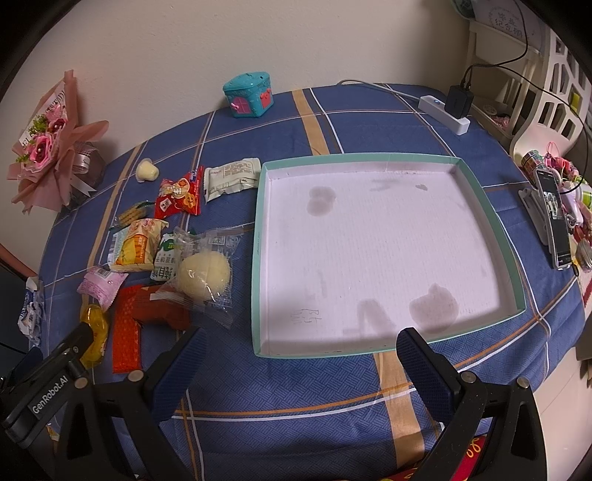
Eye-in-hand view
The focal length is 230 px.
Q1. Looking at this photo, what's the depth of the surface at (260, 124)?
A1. 0.348 metres

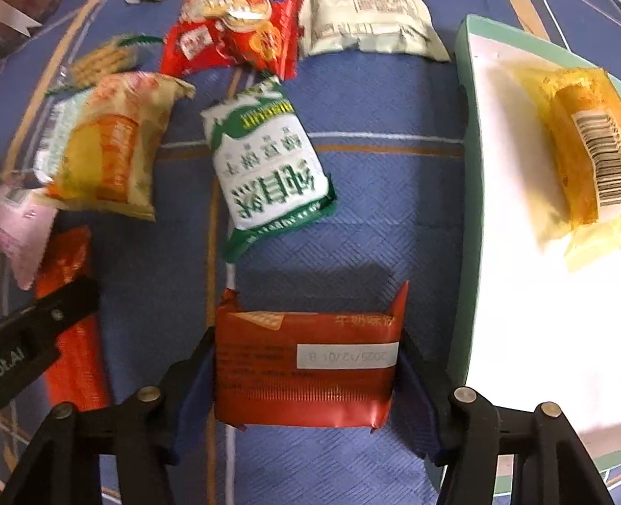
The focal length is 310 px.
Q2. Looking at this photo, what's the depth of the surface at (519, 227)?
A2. 0.106 metres

